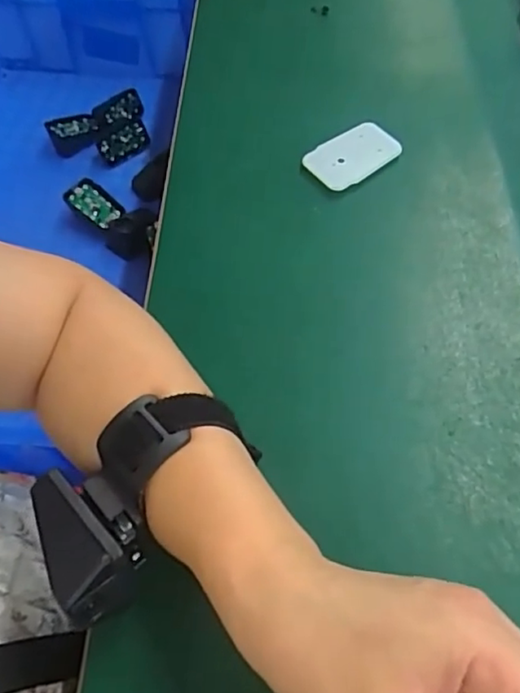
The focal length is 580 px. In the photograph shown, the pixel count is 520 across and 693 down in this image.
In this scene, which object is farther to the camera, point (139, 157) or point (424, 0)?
point (139, 157)

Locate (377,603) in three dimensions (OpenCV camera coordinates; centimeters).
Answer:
(4.0, 8.4, 19.9)

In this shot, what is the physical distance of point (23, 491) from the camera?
47.4cm

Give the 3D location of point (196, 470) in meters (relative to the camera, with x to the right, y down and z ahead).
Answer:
(-0.025, 0.049, 0.246)

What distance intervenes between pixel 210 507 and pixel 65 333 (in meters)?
0.118

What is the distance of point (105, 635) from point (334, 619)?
0.443ft

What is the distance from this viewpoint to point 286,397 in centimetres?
33.7

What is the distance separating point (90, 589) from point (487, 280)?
10.95 inches

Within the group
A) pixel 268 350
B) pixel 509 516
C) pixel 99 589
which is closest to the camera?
pixel 99 589

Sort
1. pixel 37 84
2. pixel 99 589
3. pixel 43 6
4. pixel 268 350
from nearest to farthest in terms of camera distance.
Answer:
pixel 99 589 → pixel 268 350 → pixel 43 6 → pixel 37 84

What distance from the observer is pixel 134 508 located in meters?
0.262

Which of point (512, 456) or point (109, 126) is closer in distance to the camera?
point (512, 456)

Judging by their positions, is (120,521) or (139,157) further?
(139,157)

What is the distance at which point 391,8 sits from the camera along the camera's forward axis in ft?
1.626

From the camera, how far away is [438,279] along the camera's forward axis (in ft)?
1.188

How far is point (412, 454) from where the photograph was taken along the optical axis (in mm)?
316

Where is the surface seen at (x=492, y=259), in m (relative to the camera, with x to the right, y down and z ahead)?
(0.153, -0.057, 0.366)

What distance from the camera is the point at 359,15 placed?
0.495 metres

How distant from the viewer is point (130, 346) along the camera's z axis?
0.293m

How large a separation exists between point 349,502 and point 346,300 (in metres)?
0.120

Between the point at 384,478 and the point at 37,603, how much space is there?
0.723ft

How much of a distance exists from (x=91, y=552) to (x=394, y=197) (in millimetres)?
286

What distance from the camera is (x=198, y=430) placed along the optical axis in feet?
0.849
